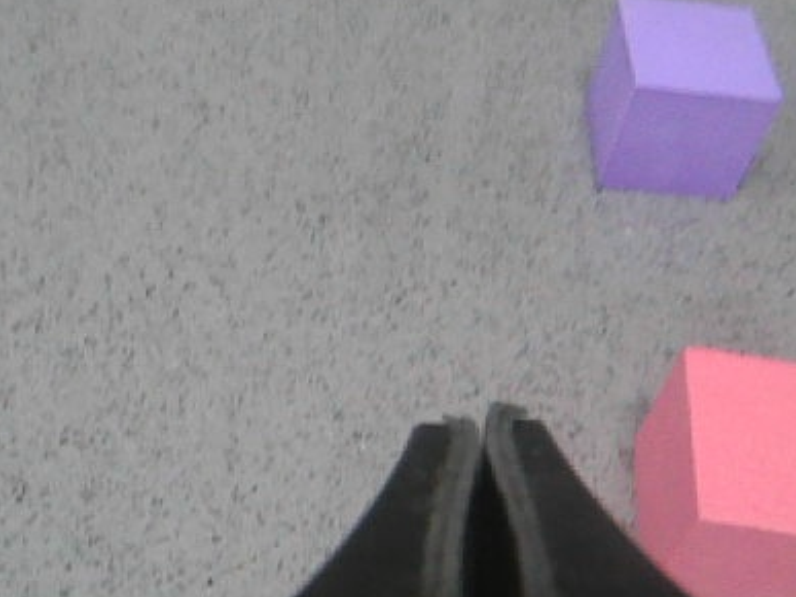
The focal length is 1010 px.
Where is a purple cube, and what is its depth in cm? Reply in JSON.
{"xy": [683, 89], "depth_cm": 39.8}
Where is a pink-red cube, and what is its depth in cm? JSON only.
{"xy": [766, 490], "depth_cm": 28.7}
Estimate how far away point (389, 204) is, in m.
0.415
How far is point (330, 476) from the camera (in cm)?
33.3
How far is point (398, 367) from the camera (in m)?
0.364
